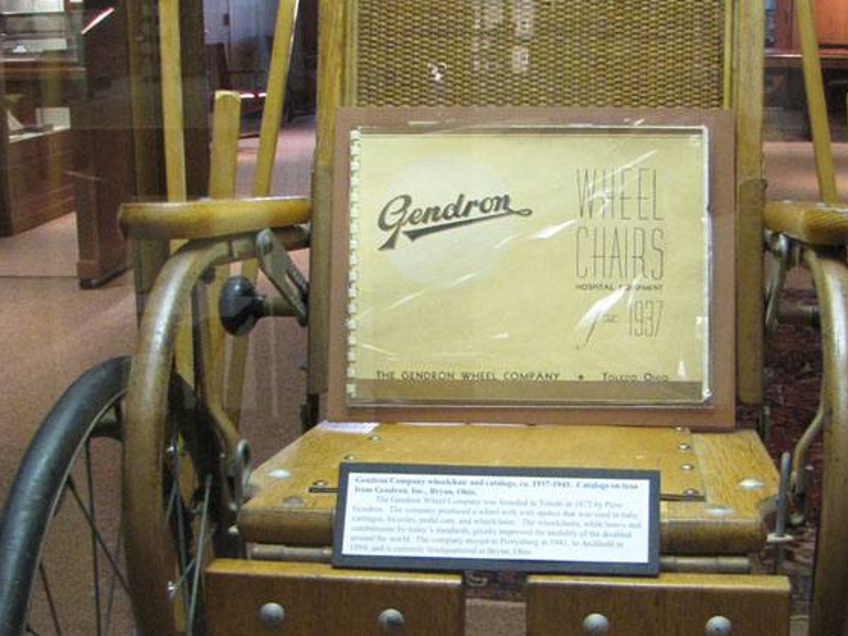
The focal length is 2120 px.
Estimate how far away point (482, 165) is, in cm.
183.3
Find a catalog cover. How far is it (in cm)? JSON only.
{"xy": [530, 261], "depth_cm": 181.9}
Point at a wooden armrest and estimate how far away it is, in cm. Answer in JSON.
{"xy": [211, 217], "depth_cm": 161.8}
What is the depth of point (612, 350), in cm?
180.4
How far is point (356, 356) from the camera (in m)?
1.81
